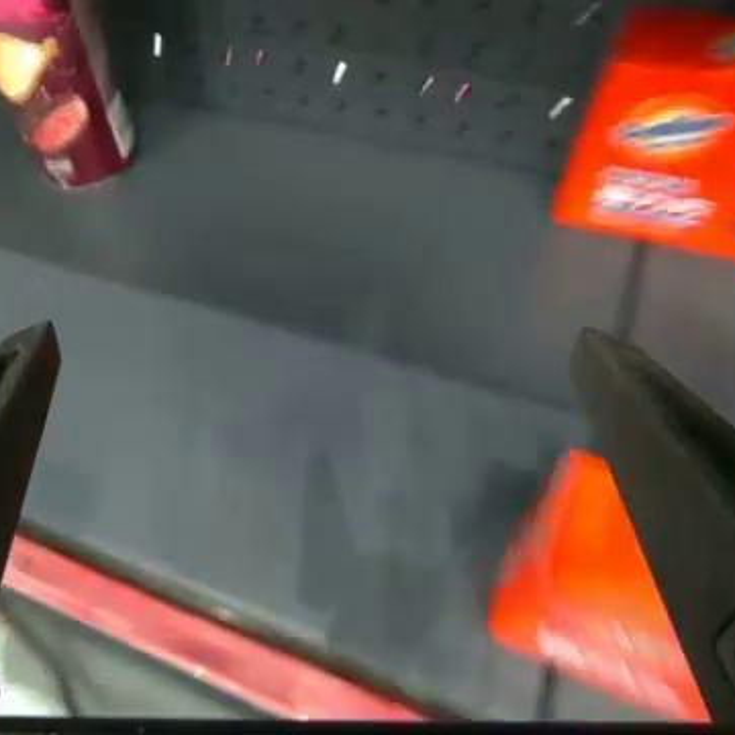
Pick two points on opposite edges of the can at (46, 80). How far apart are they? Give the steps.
Real span ~ 6.2 cm
Edges: (9, 100), (104, 49)
Span in the image = sqrt((104 - 9)**2 + (100 - 49)**2) = 108 px
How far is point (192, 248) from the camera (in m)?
0.408
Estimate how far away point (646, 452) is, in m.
0.100
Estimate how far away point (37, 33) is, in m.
0.348
